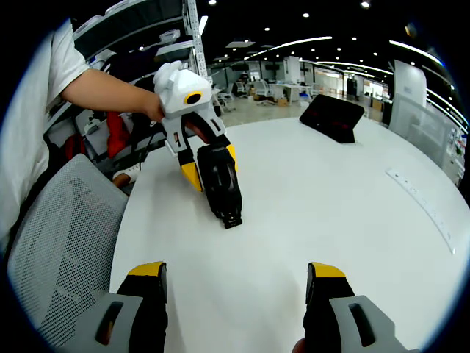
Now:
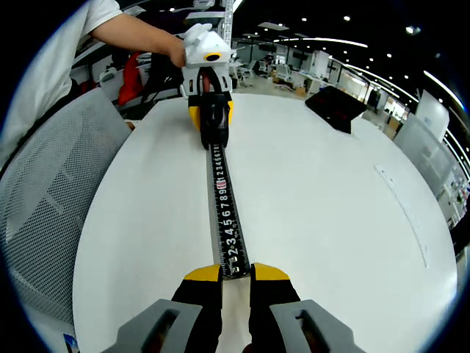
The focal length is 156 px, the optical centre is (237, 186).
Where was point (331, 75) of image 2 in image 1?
[306, 77]
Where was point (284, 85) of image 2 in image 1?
[265, 100]
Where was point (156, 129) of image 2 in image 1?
[152, 189]
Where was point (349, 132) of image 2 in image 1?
[353, 141]
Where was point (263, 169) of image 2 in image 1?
[289, 226]
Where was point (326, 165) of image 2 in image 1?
[348, 195]
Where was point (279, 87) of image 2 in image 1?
[261, 103]
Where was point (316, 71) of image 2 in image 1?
[291, 78]
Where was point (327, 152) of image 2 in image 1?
[343, 178]
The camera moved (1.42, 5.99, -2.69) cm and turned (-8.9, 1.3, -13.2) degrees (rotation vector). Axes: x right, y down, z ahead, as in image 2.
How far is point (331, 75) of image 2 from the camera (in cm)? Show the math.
In image 1: (306, 77)
Lens distortion: too large to triangulate
Depth by eye: about 359.2 cm
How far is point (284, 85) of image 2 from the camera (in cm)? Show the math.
In image 1: (265, 100)
Lens distortion: too large to triangulate
Depth by eye: about 374.5 cm
